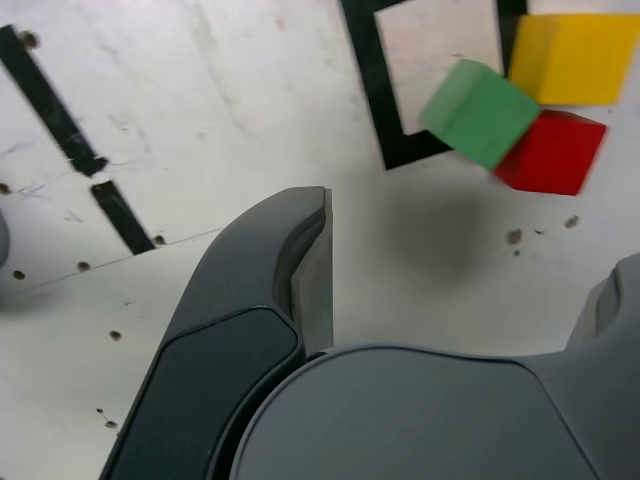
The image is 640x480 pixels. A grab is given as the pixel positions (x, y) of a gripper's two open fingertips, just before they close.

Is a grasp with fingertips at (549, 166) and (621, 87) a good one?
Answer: No

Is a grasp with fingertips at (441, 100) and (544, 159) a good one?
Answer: No

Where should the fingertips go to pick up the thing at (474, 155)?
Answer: [[468, 182], [534, 80]]

